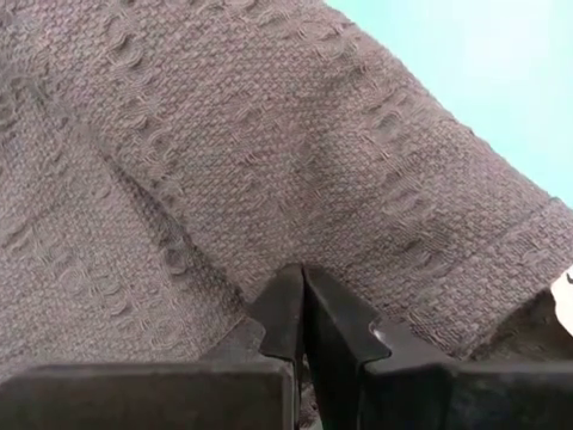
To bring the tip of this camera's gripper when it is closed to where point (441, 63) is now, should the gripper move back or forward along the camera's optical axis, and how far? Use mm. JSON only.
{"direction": "forward", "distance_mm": 64}

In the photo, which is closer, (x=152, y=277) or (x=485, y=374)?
(x=485, y=374)

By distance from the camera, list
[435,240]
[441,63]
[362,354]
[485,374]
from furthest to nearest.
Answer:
[441,63]
[435,240]
[362,354]
[485,374]

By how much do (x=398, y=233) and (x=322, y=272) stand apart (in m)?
0.02

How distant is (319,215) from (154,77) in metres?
0.07

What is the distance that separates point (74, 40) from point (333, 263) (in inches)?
4.29

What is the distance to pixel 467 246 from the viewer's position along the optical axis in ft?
0.34

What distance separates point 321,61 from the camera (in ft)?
0.38

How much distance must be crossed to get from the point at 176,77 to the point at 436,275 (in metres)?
0.10

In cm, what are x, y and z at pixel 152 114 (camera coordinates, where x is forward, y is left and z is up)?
(11.8, 4.2, 3.1)

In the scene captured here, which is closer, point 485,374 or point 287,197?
point 485,374

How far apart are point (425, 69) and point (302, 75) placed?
3.31 inches

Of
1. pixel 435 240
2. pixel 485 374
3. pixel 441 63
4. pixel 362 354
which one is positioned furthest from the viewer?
pixel 441 63

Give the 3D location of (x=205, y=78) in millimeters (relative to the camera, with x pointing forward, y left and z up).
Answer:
(117, 25, 42)

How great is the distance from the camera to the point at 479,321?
9.6 cm

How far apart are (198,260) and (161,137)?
0.04 m

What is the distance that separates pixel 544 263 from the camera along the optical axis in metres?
0.10

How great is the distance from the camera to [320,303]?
83 mm

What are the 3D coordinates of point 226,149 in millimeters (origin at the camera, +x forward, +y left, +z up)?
(116, 18, 20)

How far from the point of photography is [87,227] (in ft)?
0.44

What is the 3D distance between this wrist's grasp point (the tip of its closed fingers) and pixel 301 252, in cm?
1.0

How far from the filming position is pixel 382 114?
114 mm

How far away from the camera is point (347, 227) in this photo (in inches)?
4.33

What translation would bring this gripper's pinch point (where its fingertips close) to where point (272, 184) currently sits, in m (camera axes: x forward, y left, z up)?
(0.006, 0.008, 0.029)

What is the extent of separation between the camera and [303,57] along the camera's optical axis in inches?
4.51

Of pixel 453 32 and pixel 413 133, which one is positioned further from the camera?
pixel 453 32

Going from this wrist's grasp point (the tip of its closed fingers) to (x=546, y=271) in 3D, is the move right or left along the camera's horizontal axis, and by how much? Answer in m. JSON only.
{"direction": "right", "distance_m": 0.059}
